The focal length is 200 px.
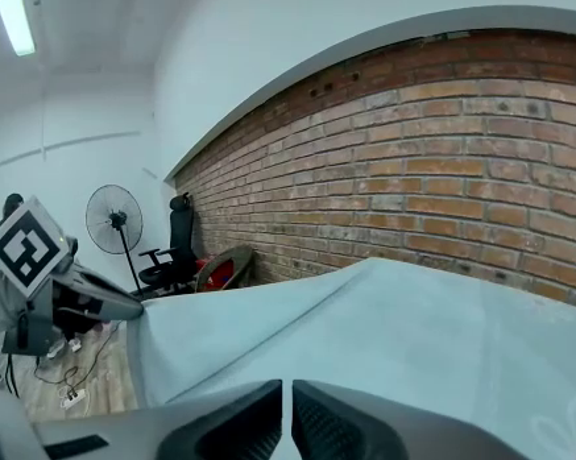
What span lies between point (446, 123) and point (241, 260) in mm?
1234

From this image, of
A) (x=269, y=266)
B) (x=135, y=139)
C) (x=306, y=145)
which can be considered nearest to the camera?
(x=306, y=145)

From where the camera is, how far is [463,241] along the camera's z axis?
1.540 feet

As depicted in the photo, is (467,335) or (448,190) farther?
(448,190)

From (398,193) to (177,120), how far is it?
187.1 cm

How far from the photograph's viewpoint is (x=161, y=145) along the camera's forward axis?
215.4 cm

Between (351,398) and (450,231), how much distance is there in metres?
0.63

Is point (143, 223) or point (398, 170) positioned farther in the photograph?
point (143, 223)

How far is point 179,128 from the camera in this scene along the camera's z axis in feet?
5.22

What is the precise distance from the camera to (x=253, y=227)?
48.83 inches

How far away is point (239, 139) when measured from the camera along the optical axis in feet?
3.99

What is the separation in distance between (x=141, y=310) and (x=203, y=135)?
131.9cm

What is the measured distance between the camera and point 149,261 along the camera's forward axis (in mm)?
2171

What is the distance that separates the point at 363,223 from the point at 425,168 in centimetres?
27.7

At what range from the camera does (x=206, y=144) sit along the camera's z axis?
1.43 m

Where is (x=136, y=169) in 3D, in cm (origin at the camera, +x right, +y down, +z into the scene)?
(-179.5, -81.4, 212.0)

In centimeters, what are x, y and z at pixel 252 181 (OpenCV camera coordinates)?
(-20.6, -28.8, 118.0)

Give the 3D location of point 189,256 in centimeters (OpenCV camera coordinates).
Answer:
(-99.8, 23.4, 188.9)

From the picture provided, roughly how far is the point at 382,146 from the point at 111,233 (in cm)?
250.9

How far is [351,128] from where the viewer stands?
27.41 inches

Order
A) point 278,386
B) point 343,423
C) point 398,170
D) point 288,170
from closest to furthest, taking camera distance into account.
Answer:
point 343,423 → point 278,386 → point 398,170 → point 288,170

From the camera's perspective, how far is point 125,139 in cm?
203.2

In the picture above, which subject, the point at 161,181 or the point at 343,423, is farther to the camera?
the point at 161,181
